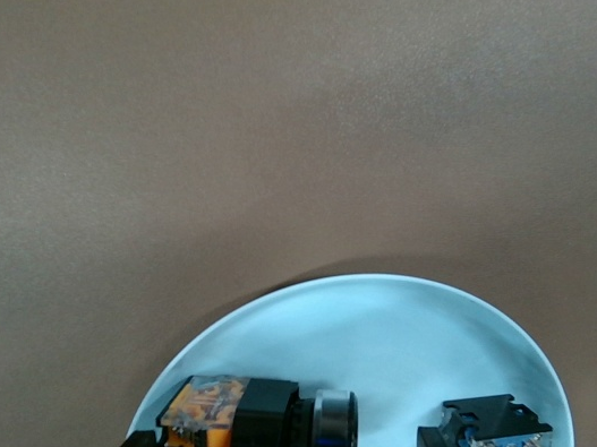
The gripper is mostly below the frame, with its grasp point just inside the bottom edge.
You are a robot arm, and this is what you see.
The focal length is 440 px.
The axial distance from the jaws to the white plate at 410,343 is 0.017m.
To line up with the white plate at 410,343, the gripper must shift right.
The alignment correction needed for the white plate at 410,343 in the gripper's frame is 0.048m right and 0.032m up.
